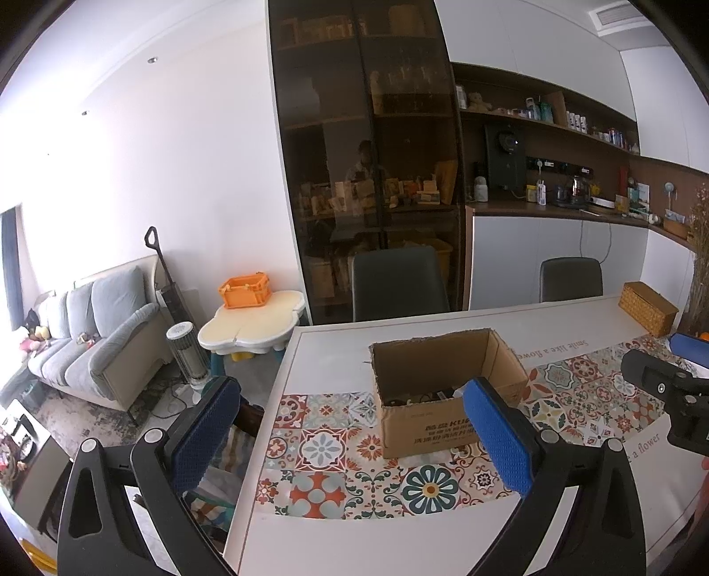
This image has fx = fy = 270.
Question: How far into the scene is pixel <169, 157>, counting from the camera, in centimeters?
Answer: 139.7cm

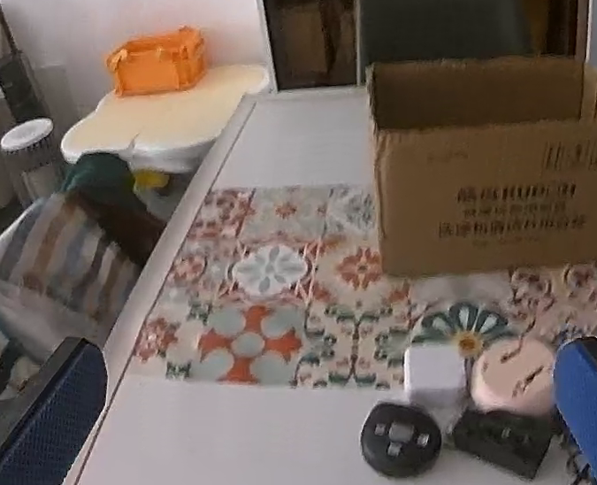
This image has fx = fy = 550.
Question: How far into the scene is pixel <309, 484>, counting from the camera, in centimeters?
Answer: 35.0cm

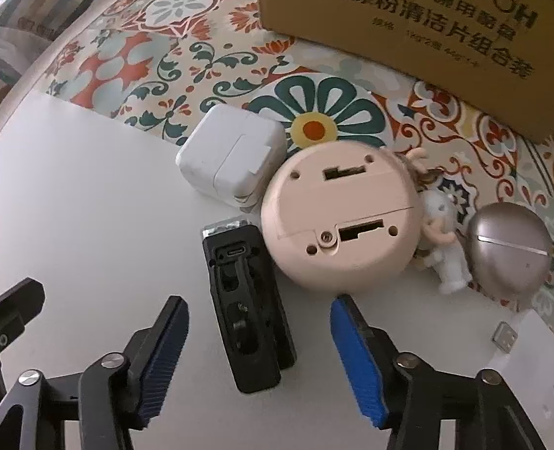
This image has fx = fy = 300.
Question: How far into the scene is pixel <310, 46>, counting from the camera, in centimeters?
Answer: 19.4cm

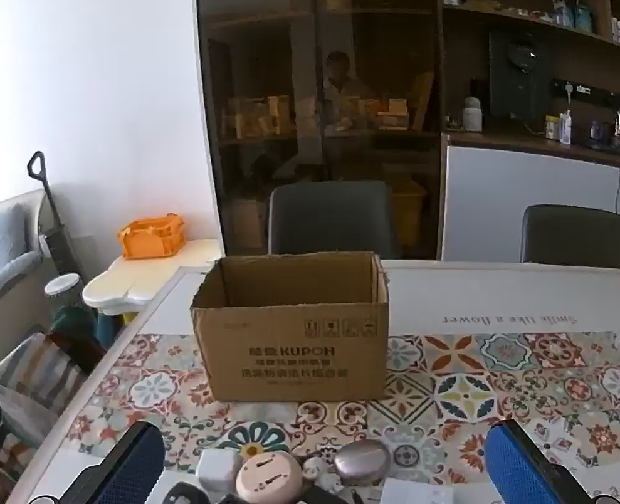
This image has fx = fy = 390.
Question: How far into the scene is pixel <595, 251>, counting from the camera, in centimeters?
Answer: 81.7cm

